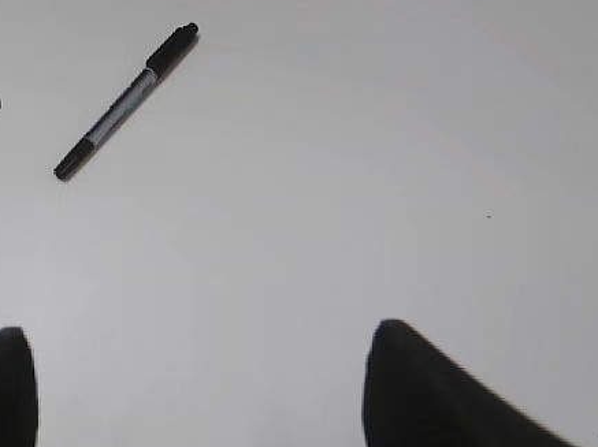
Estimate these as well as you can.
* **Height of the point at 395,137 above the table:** 0.0 cm.
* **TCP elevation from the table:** 20.8 cm.
